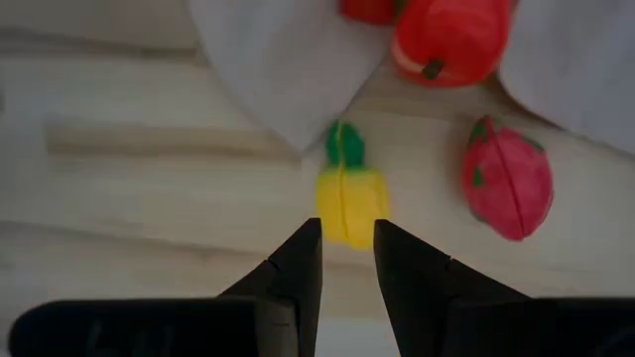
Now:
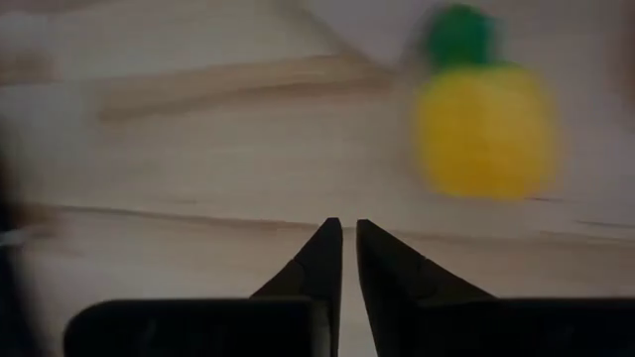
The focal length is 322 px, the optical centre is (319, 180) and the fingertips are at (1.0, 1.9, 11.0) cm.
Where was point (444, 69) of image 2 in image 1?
[333, 167]
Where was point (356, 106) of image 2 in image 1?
[276, 174]
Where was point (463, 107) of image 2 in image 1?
[341, 194]
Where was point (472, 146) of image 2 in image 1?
[344, 218]
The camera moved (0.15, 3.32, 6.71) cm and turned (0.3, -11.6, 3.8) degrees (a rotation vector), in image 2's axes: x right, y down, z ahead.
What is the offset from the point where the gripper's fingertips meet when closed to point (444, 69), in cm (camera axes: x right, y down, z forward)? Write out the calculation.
In image 1: (333, 167)
Lens distortion: small
Without the rotation = (333, 167) rotated by (-0.3, 11.6, -3.8) degrees = (399, 165)
Shift in y = 165 - 69 = 96 px
Pixels from centre = 165 - 180 = -15 px
Depth = (focal length · move down - pixels from centre · move ahead) / shift = (322 · 3.32 - (-15) · 6.71) / 96 = (1069.04 - (-100.65)) / 96 = 1169.69 / 96 = 12.2 cm
Right of the camera = (x - centre x) · depth / focal length = (444 - 319) · 12.2 / 322 = 4.7 cm
Down from the camera = (y - centre y) · depth / focal length = (69 - 180) · 12.2 / 322 = -4.2 cm
Offset = (right, down, depth) - fingertips = (4.7, -4.2, 12.2) - (1.0, 1.9, 11.0) = (3.7, -6.1, 1.2) cm
Between the fingers? no
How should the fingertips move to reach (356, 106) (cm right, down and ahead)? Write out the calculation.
In image 1: (276, 174)
Lens distortion: small
Without the rotation = (276, 174) rotated by (-0.3, 11.6, -3.8) degrees = (341, 176)
Shift in y = 176 - 106 = 70 px
Pixels from centre = 176 - 180 = -4 px
Depth = (focal length · move down - pixels from centre · move ahead) / shift = (322 · 3.32 - (-4) · 6.71) / 70 = (1069.04 - (-26.84)) / 70 = 1095.88 / 70 = 15.7 cm
Right of the camera = (x - centre x) · depth / focal length = (356 - 319) · 15.7 / 322 = 1.8 cm
Down from the camera = (y - centre y) · depth / focal length = (106 - 180) · 15.7 / 322 = -3.6 cm
Offset = (right, down, depth) - fingertips = (1.8, -3.6, 15.7) - (1.0, 1.9, 11.0) = (0.8, -5.5, 4.7) cm
Between the fingers? no
